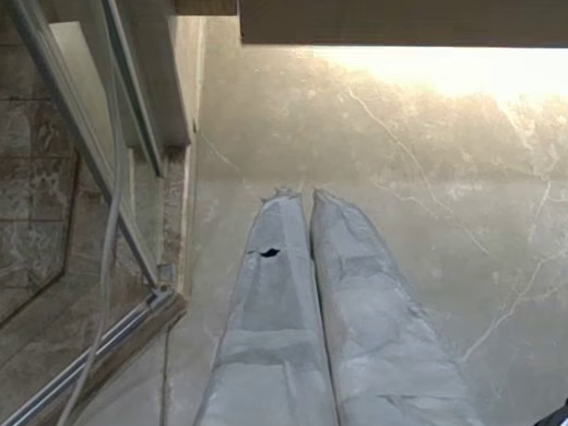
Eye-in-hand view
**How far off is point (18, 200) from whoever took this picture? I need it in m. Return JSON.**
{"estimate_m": 0.813}

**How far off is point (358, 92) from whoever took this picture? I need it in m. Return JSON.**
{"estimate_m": 0.904}

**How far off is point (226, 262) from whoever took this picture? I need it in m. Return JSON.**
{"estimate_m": 0.808}

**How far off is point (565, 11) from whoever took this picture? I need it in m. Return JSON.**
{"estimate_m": 0.687}

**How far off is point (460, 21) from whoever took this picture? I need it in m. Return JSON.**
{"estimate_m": 0.697}

